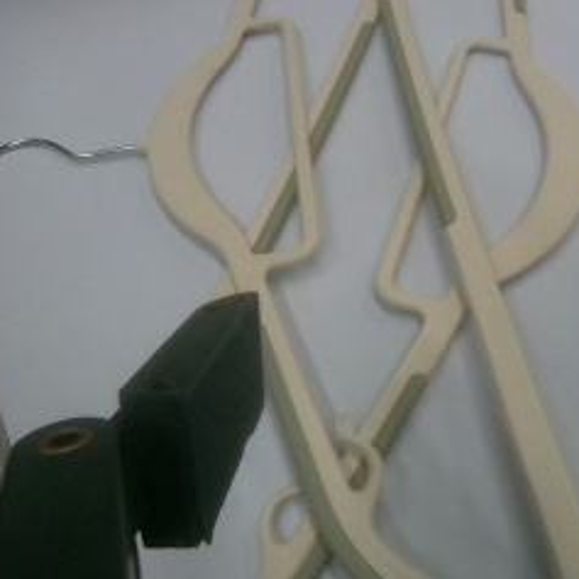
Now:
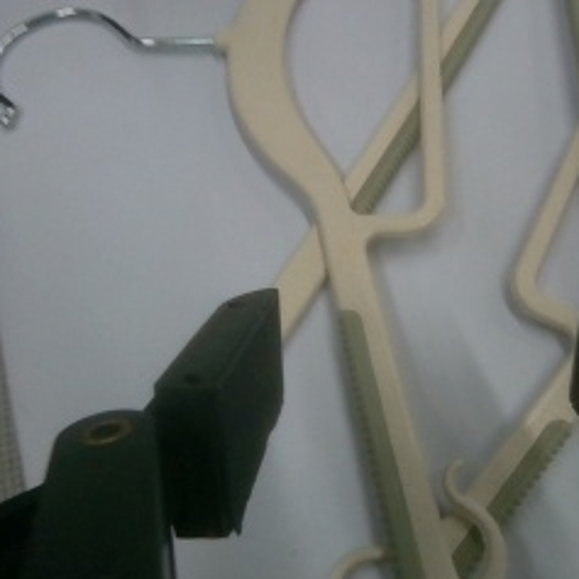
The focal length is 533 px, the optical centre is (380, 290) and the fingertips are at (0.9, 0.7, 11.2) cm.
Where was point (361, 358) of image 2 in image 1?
[268, 356]
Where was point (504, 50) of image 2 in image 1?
[356, 120]
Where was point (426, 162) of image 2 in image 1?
[303, 210]
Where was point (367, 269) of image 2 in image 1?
[267, 294]
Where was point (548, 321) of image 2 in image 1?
[406, 307]
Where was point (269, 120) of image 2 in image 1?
[184, 199]
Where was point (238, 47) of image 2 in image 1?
[154, 148]
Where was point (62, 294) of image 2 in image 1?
[35, 352]
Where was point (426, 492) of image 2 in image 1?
[324, 440]
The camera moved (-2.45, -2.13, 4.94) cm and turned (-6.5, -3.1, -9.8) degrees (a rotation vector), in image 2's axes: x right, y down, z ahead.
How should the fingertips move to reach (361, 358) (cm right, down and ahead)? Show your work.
Same point in image 1: (268, 356)
Lens distortion: small
Without the rotation = (268, 356) rotated by (6.5, 3.1, 9.8) degrees = (294, 278)
Parallax in y = 278 - 358 = -80 px
Pixels from centre = 278 - 290 = -12 px
Depth = (focal length * move down - pixels from centre * move ahead) / parallax = (533 * (-2.13) - (-12) * 4.94) / (-80) = (-1135.29 - (-59.28)) / (-80) = -1076.01 / (-80) = 13.5 cm
Right of the camera = (x - centre x) * depth / focal length = (361 - 380) * 13.5 / 533 = -0.5 cm
Down from the camera = (y - centre y) * depth / focal length = (358 - 290) * 13.5 / 533 = 1.7 cm
Offset = (right, down, depth) - fingertips = (-0.5, 1.7, 13.5) - (0.9, 0.7, 11.2) = (-1.4, 1.0, 2.3) cm
Between the fingers? no
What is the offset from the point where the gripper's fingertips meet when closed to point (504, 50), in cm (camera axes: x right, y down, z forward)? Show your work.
Same point in image 1: (356, 120)
Lens distortion: small
Without the rotation = (356, 120) rotated by (6.5, 3.1, 9.8) degrees = (420, 52)
Parallax in x = 420 - 504 = -84 px
Pixels from centre = 420 - 380 = 40 px
Depth = (focal length * move right - pixels from centre * move ahead) / parallax = (533 * (-2.45) - 40 * 4.94) / (-84) = (-1305.85 - 197.6) / (-84) = -1503.45 / (-84) = 17.9 cm
Right of the camera = (x - centre x) * depth / focal length = (504 - 380) * 17.9 / 533 = 4.2 cm
Down from the camera = (y - centre y) * depth / focal length = (50 - 290) * 17.9 / 533 = -8.1 cm
Offset = (right, down, depth) - fingertips = (4.2, -8.1, 17.9) - (0.9, 0.7, 11.2) = (3.3, -8.8, 6.7) cm
Between the fingers? no
